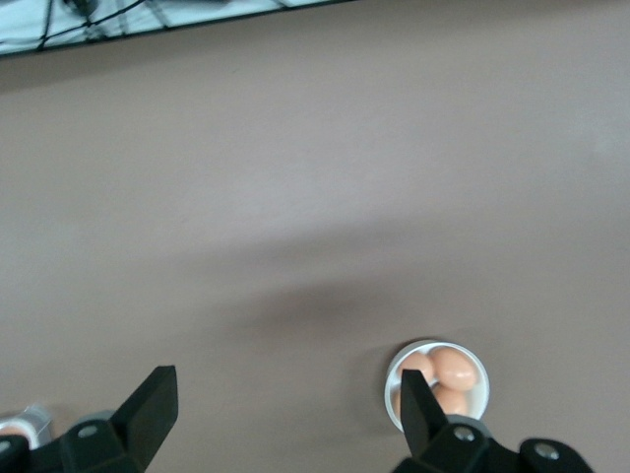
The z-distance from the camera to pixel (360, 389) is 0.481 meters.
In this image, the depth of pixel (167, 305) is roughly 0.467 meters.
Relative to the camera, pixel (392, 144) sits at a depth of 0.464 meters.
